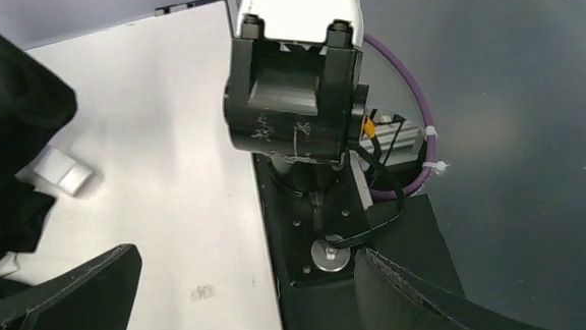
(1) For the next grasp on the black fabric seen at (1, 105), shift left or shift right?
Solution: left
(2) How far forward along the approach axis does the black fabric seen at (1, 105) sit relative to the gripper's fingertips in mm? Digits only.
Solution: 173
